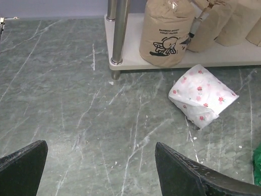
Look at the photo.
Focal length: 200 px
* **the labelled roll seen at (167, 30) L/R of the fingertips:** right
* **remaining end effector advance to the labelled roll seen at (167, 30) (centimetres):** 32
